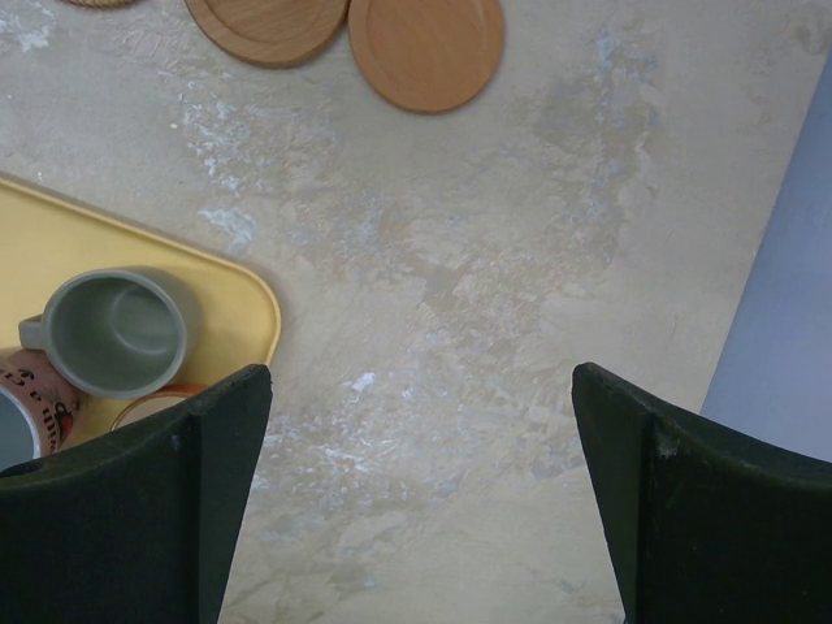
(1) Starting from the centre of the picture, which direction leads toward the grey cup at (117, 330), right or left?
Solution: left
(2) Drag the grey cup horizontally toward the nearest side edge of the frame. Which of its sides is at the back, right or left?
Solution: right
